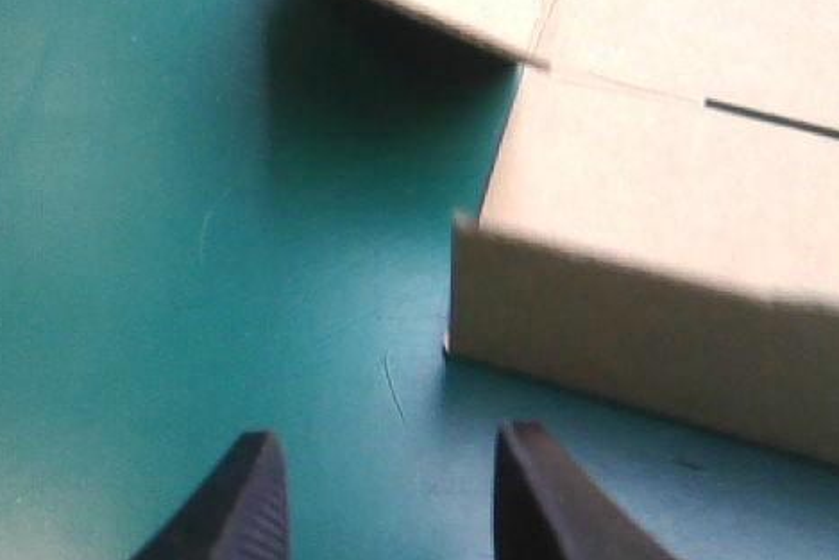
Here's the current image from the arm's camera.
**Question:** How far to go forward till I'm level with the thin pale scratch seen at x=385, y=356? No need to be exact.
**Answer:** 5 in in the pointing direction.

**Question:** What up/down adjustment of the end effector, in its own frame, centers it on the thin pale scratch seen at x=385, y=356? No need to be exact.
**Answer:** Move 2 in down.

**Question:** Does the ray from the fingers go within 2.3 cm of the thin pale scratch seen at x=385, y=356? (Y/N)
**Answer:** N

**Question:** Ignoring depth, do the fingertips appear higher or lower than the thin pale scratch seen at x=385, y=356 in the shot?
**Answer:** In the shot, the fingertips appear lower than the thin pale scratch seen at x=385, y=356.

